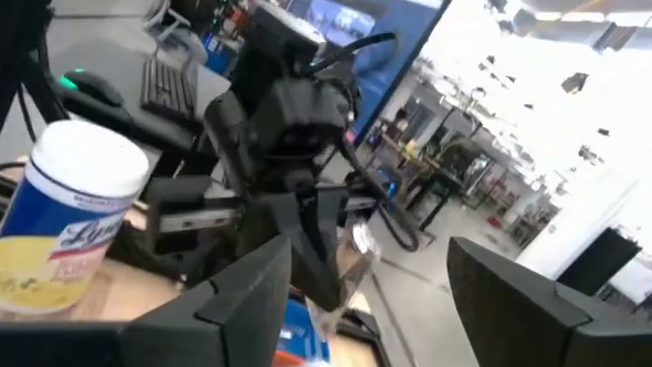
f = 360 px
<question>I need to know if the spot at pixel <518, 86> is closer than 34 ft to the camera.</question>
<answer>yes</answer>
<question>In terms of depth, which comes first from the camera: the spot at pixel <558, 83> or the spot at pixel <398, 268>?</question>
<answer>spot at pixel <398, 268></answer>
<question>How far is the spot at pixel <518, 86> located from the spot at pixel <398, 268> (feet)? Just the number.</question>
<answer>11.2</answer>
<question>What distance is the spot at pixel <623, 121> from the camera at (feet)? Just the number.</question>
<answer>15.2</answer>
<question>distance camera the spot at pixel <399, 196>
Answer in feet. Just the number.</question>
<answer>17.5</answer>
